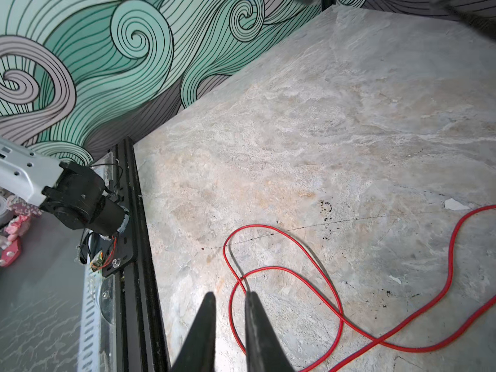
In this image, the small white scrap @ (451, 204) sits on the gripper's right.
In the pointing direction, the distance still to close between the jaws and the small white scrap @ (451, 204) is 148 mm.
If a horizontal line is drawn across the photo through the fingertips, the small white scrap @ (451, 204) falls above it.
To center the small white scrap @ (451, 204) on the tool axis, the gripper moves 268 mm right and 47 mm down.
